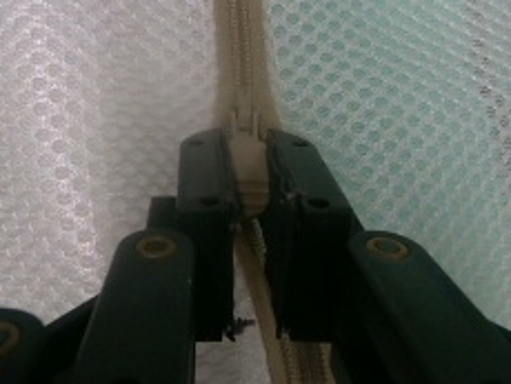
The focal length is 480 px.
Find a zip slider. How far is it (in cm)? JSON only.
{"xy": [245, 143], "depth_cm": 9.6}
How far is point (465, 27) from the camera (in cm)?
12.9
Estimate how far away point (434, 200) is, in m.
0.13
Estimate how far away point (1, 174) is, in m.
0.12
